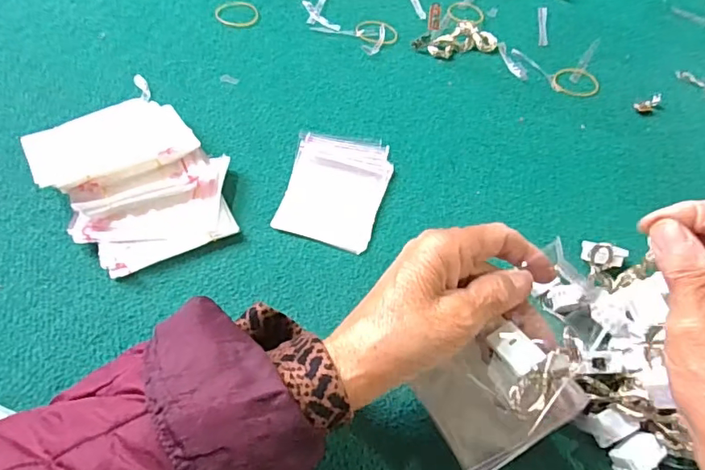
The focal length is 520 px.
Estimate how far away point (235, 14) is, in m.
0.545
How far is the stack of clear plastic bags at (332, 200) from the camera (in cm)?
42.2
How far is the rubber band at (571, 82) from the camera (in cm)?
51.0
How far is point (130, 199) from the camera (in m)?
0.376
